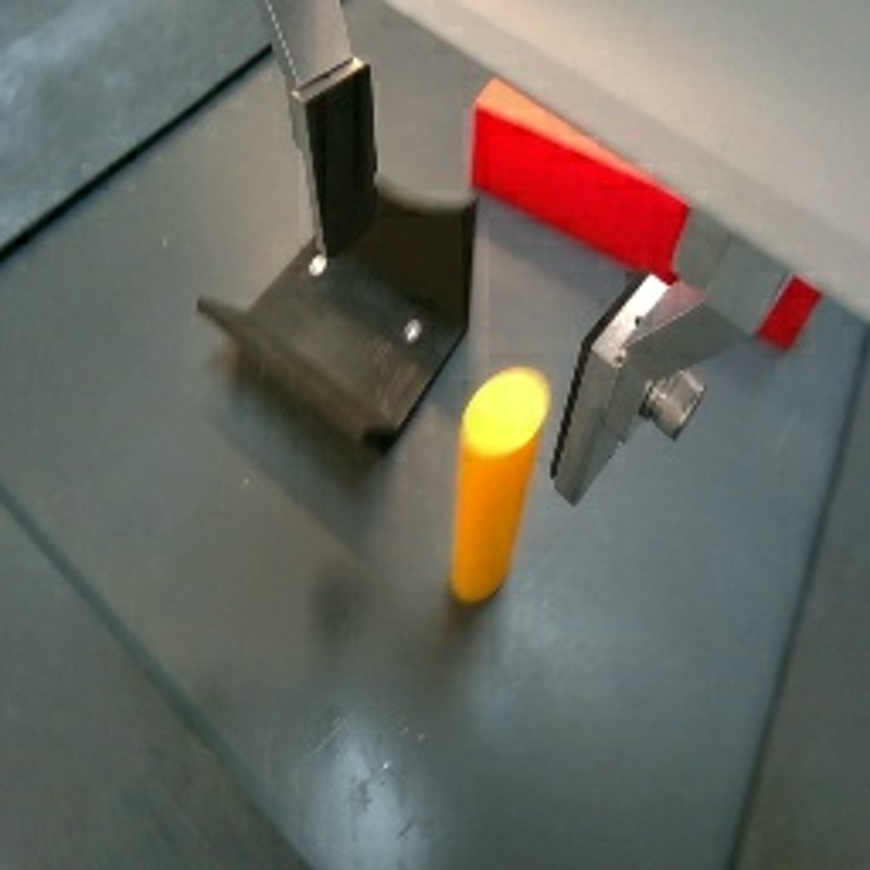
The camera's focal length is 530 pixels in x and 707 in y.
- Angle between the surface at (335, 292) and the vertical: 88°
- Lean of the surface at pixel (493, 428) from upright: 88°
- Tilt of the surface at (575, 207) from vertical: 0°
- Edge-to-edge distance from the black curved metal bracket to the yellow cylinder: 0.058m
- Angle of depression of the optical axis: 56°
